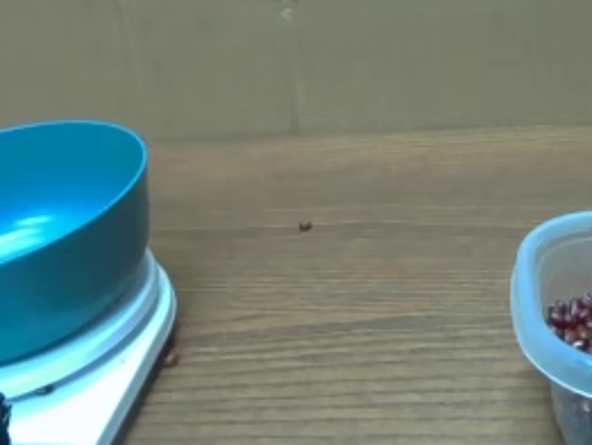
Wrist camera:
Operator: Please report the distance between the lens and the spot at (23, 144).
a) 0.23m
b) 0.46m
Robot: b)
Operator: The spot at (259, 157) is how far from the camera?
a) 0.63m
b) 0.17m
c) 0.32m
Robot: a)
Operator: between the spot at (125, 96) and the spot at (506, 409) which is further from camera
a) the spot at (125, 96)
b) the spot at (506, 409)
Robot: a)
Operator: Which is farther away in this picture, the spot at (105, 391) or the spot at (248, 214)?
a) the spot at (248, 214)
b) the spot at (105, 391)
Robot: a)
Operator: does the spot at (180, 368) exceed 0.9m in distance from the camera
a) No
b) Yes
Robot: a)
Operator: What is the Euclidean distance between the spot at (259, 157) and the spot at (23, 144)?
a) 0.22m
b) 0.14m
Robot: a)
